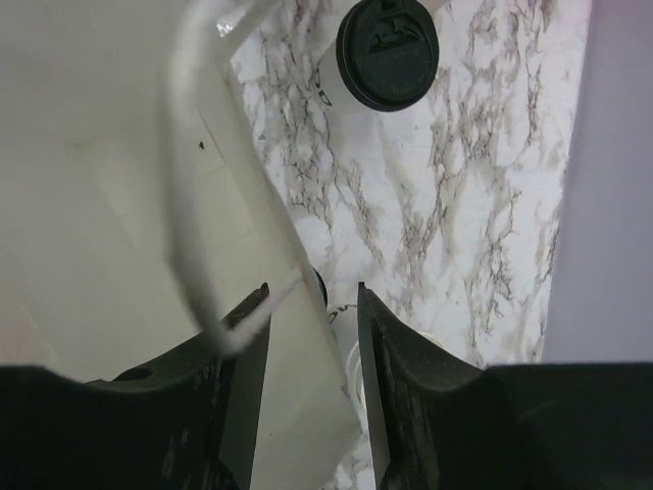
[request] Of the two, the spot at pixel <578, 210> and the spot at pixel <401, 103>, which one is farther back? Answer in a sentence.
[reply] Comparing the spot at pixel <401, 103> and the spot at pixel <578, 210>, the more distant object is the spot at pixel <578, 210>.
[request] Does the spot at pixel <476, 254> appear deeper in the image than the spot at pixel <338, 216>?
[reply] Yes
[request] At what distance from the camera does the spot at pixel <571, 23> appear in meters? Answer in a sentence.
[reply] The estimated depth of the spot at pixel <571, 23> from the camera is 0.525 meters.
[request] For this photo, is the spot at pixel <590, 256> or the spot at pixel <223, 462> closer to the camera? Answer in a sentence.
[reply] Checking the spot at pixel <590, 256> against the spot at pixel <223, 462>, the one with less depth is the spot at pixel <223, 462>.
[request] what's the real distance the spot at pixel <571, 23> to the spot at pixel <476, 254>
(Unit: meters) Answer in a sentence.
[reply] From the spot at pixel <571, 23> to the spot at pixel <476, 254> it is 0.332 meters.
